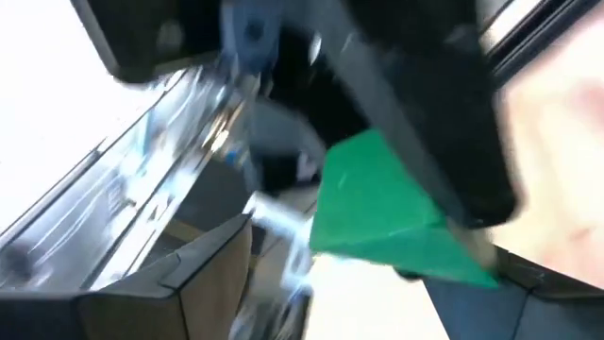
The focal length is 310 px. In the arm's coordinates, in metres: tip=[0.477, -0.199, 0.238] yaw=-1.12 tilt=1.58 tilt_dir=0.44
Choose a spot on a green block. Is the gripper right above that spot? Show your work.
Green block: at (380, 221)
Where the gripper would land: below the picture
Error right in the picture ≈ 0.025 m
Error up in the picture ≈ -0.045 m, ignoring height (the point only appears above the landing spot because of the viewpoint)
Picture right, in the arm's axes = (cos(yaw), sin(yaw)) = (cos(-1.12), sin(-1.12)) = (0.436, -0.900)
Picture up, in the arm's axes = (-sin(yaw), cos(yaw)) = (0.900, 0.436)
Move = error right · picture right + error up · picture up = 0.025 · (0.436, -0.900) + (-0.045) · (0.900, 0.436) = (-0.030, -0.042) m
New position = tip + move = (0.477, -0.199) + (-0.030, -0.042) = (0.447, -0.241) m
Distance to move = √((-0.030)² + (-0.042)²) = 0.052 m
Lined up (within 0.02 m)? 0.052 ≥ 0.02, so no
